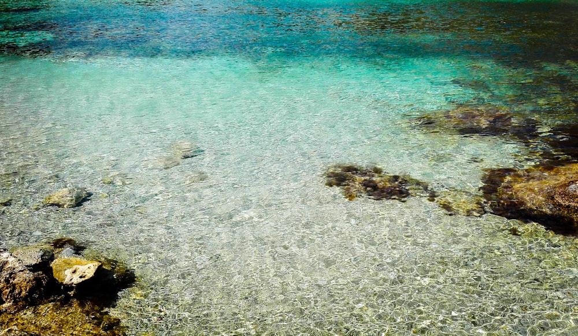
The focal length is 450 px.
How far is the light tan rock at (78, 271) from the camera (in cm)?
314.1
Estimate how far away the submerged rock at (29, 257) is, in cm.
316.6
